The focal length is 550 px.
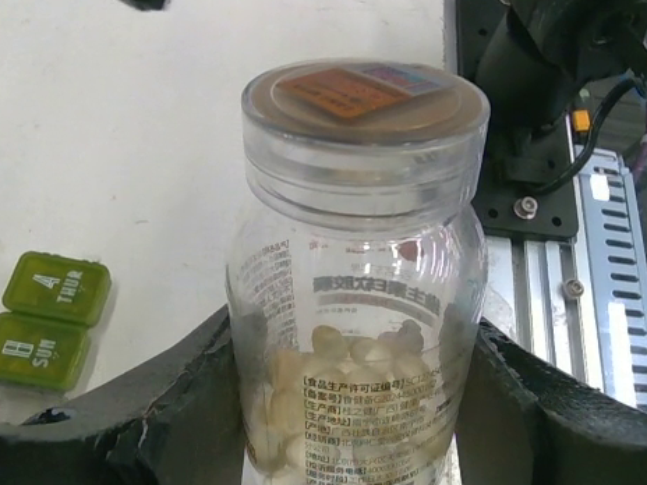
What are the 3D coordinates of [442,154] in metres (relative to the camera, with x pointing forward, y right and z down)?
(0.075, 0.017, -0.012)

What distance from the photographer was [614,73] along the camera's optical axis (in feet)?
0.827

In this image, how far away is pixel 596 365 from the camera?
0.955ft

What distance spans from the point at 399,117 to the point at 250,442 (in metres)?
0.081

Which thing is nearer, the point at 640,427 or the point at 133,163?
the point at 640,427

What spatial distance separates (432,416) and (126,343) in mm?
202

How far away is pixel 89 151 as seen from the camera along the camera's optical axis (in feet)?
1.003

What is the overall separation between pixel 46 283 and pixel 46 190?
0.066 metres

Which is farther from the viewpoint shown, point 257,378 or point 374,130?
point 257,378

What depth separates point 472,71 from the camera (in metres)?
0.352

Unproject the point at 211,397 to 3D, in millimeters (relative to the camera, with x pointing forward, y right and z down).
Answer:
(101, -20, 28)

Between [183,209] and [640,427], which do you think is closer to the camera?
[640,427]

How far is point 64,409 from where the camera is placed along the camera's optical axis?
0.079 meters

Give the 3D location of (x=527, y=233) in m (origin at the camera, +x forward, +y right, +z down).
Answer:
(0.313, 0.119, -0.005)

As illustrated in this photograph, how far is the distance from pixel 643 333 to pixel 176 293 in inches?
10.22

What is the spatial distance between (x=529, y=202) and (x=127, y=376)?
0.274 metres

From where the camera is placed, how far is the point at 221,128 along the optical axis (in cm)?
32.1

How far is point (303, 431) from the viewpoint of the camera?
10.2 centimetres

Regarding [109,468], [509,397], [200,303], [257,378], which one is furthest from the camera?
[200,303]

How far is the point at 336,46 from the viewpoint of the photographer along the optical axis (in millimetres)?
355

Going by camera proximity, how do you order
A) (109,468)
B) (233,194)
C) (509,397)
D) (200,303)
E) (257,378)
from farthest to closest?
(233,194) → (200,303) → (257,378) → (509,397) → (109,468)

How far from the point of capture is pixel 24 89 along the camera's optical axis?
316 mm

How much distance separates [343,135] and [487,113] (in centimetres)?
2.5
